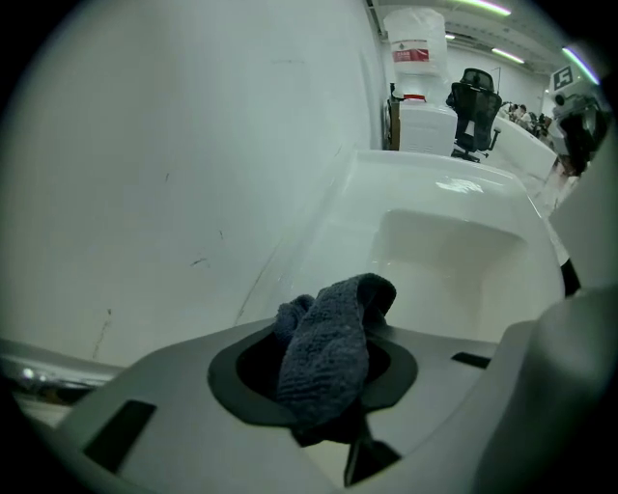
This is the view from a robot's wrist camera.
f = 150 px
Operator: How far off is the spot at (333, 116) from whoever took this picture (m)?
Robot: 0.26 m.
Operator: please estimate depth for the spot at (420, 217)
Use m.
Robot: 0.24 m.
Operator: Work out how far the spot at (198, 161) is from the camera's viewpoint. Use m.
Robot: 0.09 m.
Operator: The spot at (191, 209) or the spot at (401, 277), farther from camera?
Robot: The spot at (401, 277).
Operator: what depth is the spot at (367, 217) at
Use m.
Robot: 0.26 m.
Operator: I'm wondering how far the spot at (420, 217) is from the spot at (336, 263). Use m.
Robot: 0.19 m.
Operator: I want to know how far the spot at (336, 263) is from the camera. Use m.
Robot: 0.22 m.
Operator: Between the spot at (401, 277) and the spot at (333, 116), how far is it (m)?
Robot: 0.39 m.
